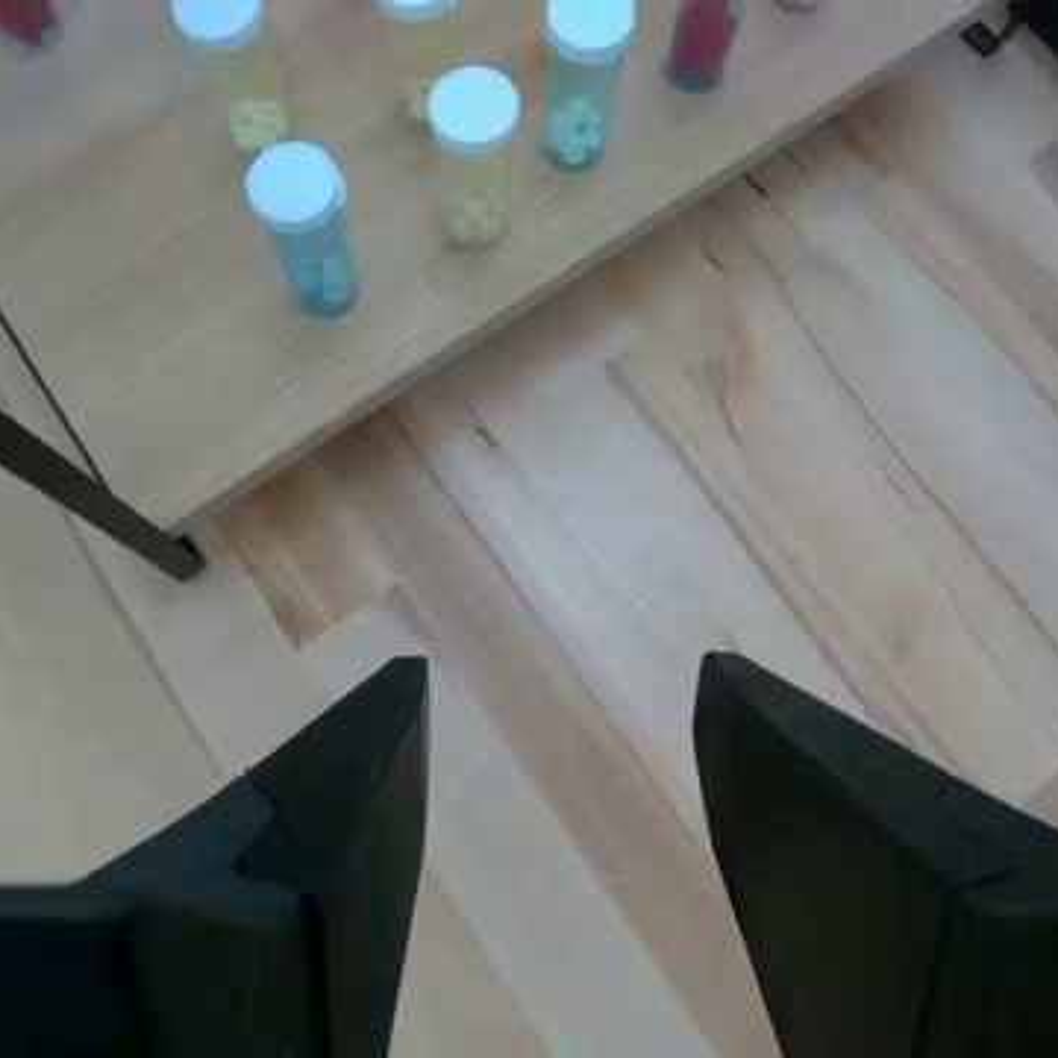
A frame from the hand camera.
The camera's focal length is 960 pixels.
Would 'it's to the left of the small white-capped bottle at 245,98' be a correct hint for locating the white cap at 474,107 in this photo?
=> no
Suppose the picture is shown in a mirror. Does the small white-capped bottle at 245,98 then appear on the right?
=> yes
